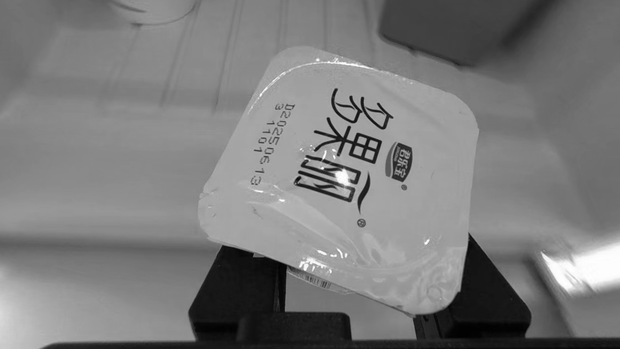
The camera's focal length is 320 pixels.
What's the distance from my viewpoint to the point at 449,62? 8.7 in
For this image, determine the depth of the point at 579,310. 6.6 in
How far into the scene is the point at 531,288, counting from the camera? 8.2 in
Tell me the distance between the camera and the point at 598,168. 6.4 in
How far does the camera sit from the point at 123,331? 6.7 in
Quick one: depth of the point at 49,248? 7.3 in
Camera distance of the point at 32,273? 7.0 in
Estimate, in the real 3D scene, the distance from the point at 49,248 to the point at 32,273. 0.6 in
